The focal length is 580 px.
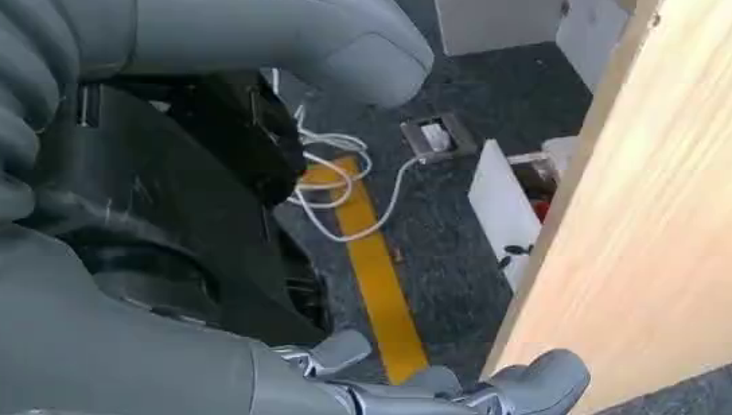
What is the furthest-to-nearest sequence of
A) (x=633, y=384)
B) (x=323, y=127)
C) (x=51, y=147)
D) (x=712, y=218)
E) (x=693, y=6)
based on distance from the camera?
1. (x=323, y=127)
2. (x=633, y=384)
3. (x=712, y=218)
4. (x=51, y=147)
5. (x=693, y=6)

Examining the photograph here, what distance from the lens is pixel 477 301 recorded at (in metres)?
0.884

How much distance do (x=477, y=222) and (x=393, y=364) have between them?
0.973 ft

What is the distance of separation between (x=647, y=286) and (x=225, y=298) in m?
0.332

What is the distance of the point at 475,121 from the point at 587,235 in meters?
0.802

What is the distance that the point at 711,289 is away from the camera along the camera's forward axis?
513 mm

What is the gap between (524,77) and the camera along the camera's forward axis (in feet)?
4.037

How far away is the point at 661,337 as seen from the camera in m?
0.587

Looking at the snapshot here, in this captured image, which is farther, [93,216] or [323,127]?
[323,127]

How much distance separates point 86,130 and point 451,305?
664 millimetres

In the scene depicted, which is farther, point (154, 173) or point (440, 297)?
point (440, 297)

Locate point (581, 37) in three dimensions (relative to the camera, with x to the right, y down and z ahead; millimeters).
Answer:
(463, -366, 1207)

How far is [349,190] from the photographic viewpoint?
3.271 feet

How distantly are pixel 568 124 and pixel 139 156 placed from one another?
0.996 m

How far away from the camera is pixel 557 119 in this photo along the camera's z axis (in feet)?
3.793

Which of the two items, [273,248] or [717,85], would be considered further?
[273,248]

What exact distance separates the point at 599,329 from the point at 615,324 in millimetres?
18

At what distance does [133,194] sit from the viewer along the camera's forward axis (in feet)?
0.969

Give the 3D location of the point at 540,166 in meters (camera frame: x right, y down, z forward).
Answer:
(0.276, -0.065, 0.897)

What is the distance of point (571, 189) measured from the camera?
1.029 ft

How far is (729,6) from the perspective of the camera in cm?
23.0

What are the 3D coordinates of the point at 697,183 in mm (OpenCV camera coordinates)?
(208, -15, 343)

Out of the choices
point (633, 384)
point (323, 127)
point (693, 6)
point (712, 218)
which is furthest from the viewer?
point (323, 127)
